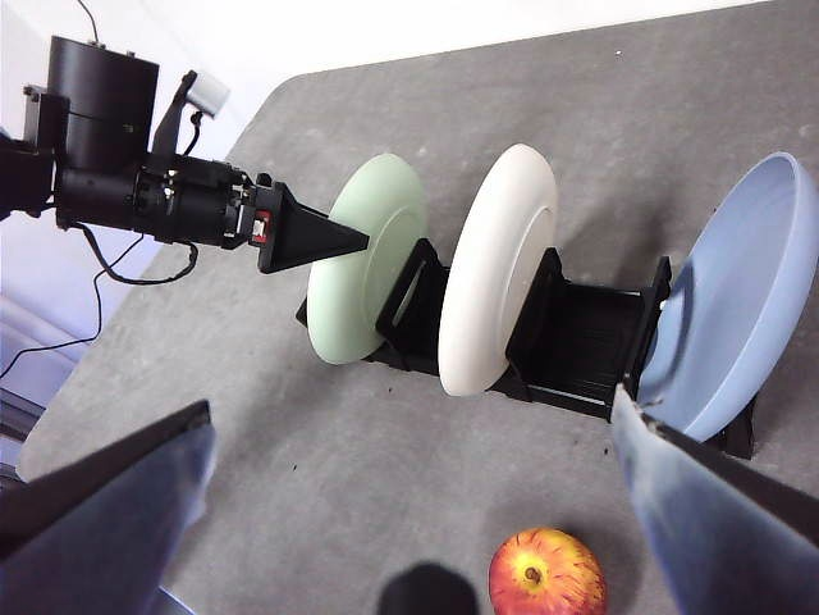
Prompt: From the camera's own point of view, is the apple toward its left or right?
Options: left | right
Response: right

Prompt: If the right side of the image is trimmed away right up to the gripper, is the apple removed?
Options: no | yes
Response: yes

